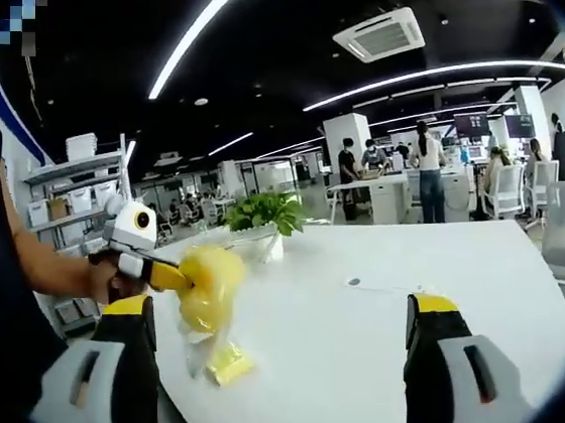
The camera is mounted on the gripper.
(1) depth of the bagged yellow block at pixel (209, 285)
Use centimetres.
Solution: Roughly 17.0 cm.
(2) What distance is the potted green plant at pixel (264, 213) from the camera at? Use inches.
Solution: Roughly 35.5 in.
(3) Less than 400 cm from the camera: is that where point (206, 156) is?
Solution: No.
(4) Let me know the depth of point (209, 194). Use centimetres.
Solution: Roughly 573.2 cm.
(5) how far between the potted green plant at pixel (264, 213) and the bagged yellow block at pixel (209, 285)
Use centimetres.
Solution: Roughly 73.4 cm.
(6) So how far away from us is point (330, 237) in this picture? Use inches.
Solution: Roughly 46.5 in.
